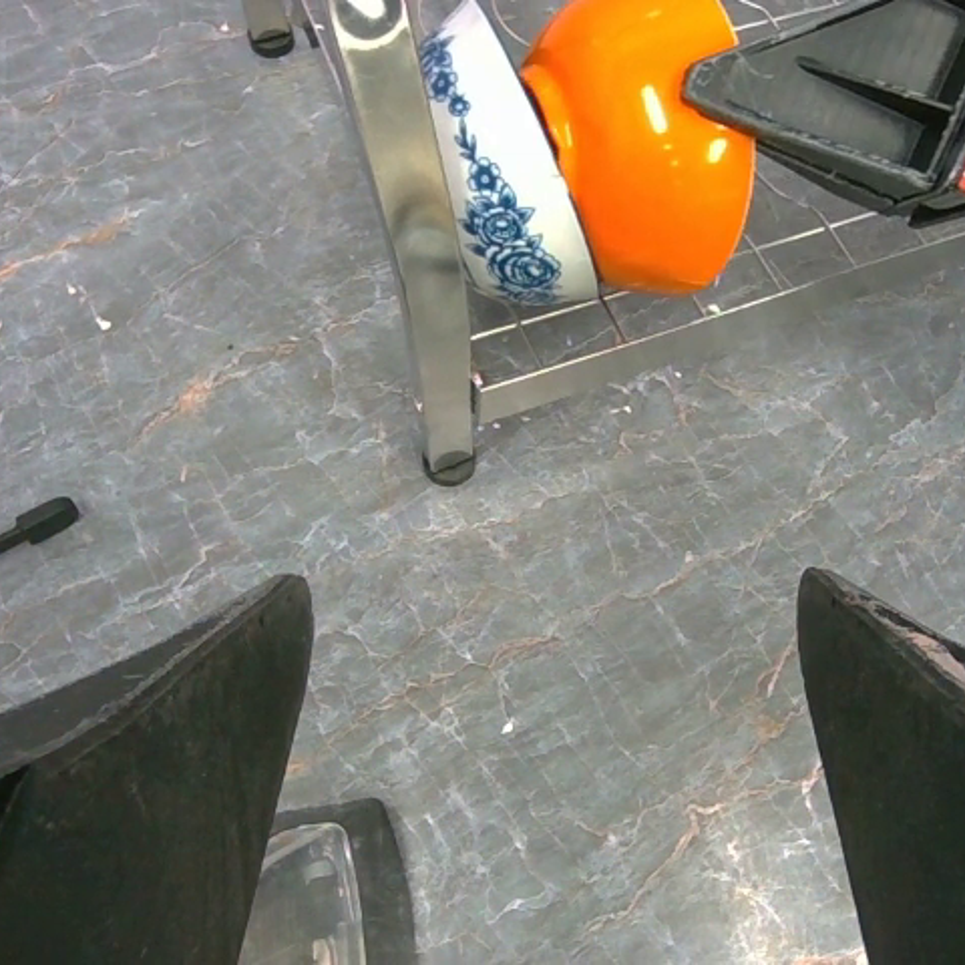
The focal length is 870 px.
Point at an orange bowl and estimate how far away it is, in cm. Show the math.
Position in the image: (658, 165)
Edge pixels: (557, 160), (731, 128)
Apparent span = √((731 − 557)² + (160 − 128)²) = 177 px
True span ≈ 5.6 cm
Depth = focal length × true span ÷ apparent span = 870 × 5.6 ÷ 177 = 27.5 cm
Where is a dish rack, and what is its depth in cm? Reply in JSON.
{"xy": [503, 356], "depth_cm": 40.6}
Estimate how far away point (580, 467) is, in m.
0.390
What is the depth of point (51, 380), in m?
0.380
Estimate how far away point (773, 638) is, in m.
0.371
